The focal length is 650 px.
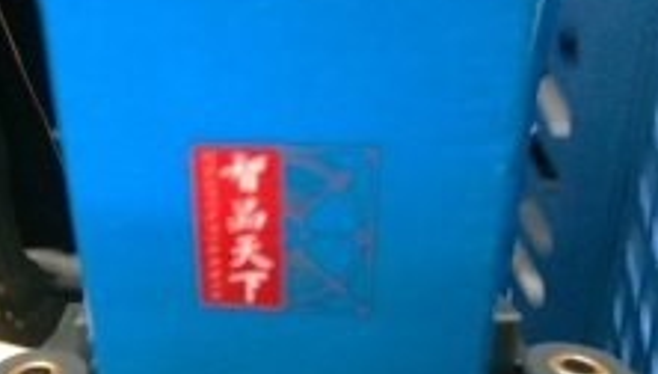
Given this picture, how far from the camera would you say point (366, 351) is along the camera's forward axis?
65 millimetres

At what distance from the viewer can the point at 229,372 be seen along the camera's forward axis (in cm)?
6.6

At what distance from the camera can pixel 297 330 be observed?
6.5 centimetres

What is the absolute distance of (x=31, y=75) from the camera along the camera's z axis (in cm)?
125.1

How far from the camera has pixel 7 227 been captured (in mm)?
1260
